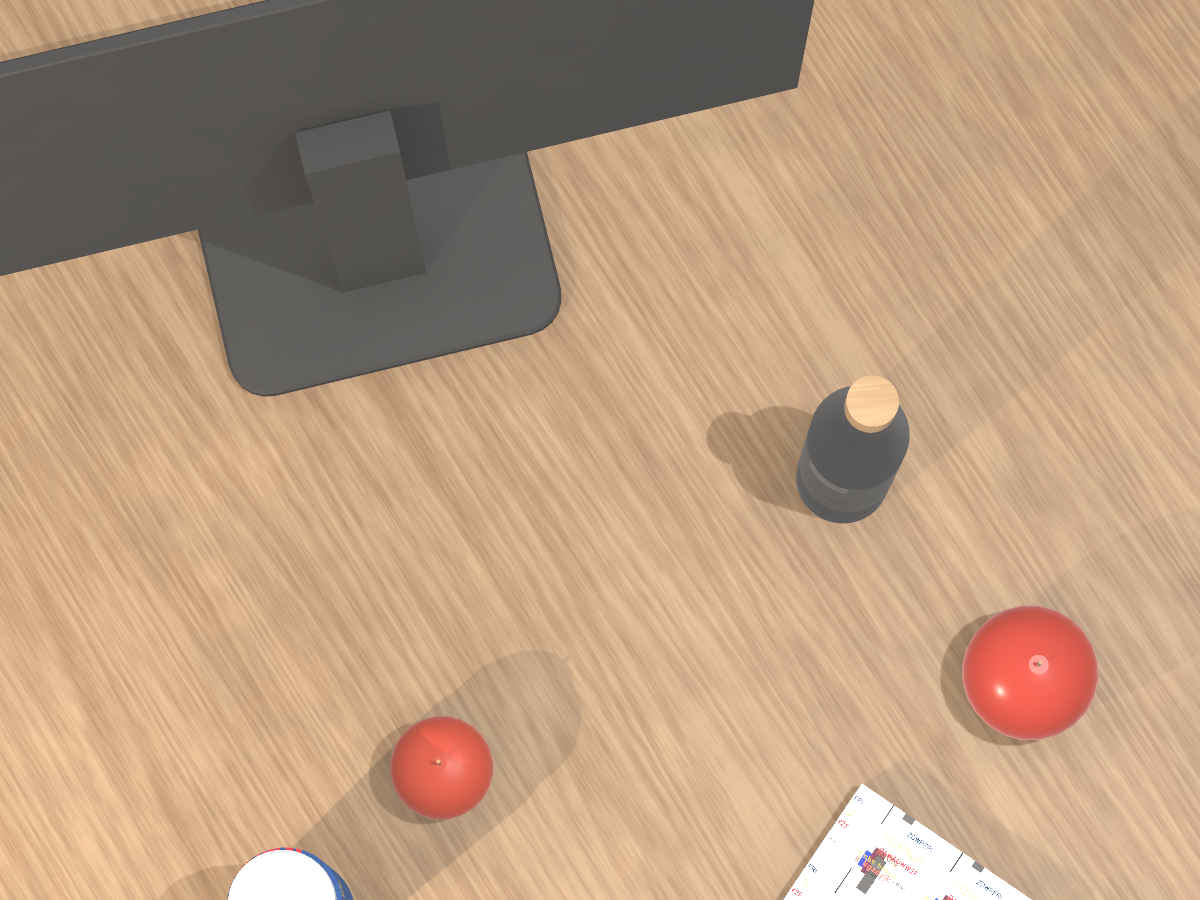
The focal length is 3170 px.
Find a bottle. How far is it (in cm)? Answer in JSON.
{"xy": [853, 451], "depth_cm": 186.3}
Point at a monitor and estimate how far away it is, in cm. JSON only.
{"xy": [346, 126], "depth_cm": 178.9}
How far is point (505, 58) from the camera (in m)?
1.756
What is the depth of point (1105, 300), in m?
2.057
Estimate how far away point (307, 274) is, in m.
2.050
